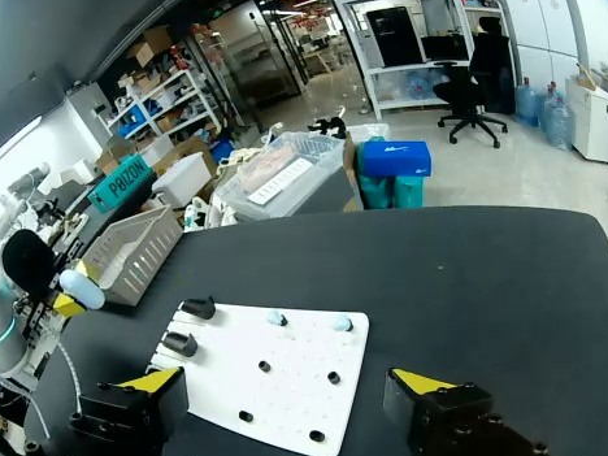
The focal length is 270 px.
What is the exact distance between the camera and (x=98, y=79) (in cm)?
352.0

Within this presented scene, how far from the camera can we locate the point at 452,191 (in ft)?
5.057

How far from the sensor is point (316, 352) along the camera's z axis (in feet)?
0.874

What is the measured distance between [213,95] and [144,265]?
3.228m

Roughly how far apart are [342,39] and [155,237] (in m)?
5.286

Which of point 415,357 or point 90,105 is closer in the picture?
point 415,357

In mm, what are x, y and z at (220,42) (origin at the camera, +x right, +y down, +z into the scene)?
(-1102, -2708, 3122)

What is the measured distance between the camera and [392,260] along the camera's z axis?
1.111 feet

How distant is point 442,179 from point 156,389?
1915 millimetres

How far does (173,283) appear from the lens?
0.469 metres

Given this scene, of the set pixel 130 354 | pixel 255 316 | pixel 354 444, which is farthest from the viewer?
pixel 130 354

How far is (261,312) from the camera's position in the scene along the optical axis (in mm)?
335

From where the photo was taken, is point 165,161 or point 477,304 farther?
point 165,161

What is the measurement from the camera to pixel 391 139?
7.651 feet

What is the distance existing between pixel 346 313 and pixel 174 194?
5.496ft

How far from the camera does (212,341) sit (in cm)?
32.4

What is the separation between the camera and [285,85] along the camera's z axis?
4.854 m

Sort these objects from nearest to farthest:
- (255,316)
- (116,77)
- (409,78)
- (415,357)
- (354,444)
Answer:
(354,444) → (415,357) → (255,316) → (409,78) → (116,77)

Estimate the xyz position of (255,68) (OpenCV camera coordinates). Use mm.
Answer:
(-894, -3243, 4764)

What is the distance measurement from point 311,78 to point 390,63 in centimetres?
300.7

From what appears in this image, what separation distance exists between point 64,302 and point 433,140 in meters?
2.484

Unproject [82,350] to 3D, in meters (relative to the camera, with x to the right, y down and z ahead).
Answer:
(-0.501, 0.254, 0.421)

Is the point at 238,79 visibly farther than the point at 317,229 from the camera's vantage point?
Yes
